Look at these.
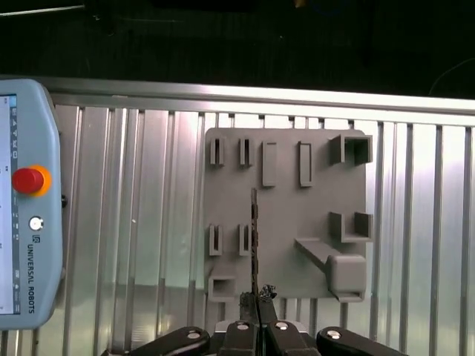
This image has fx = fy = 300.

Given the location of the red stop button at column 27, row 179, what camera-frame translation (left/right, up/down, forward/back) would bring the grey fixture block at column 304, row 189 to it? 31.7 centimeters to the left, 1.2 centimeters up and 5.7 centimeters back.
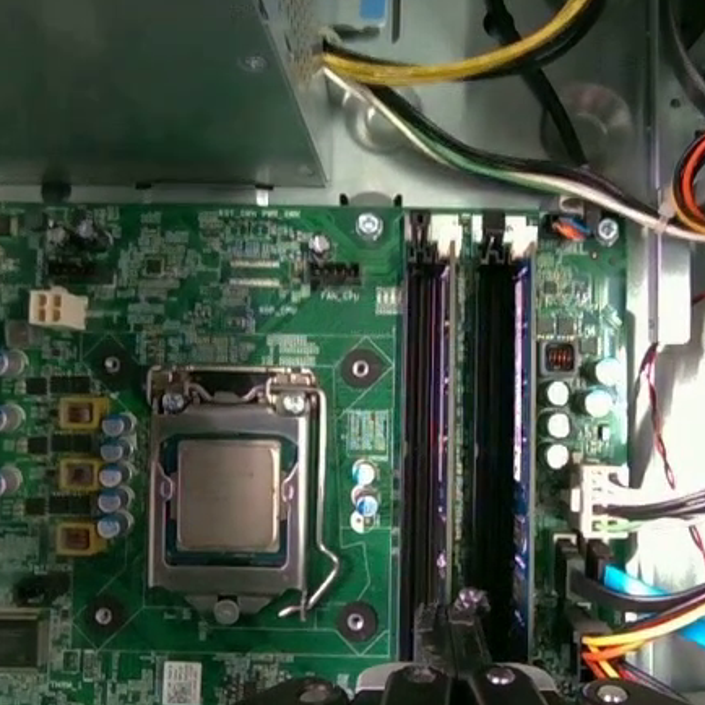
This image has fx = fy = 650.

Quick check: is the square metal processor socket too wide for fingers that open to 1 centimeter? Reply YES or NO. YES.
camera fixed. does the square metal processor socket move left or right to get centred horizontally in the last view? Right.
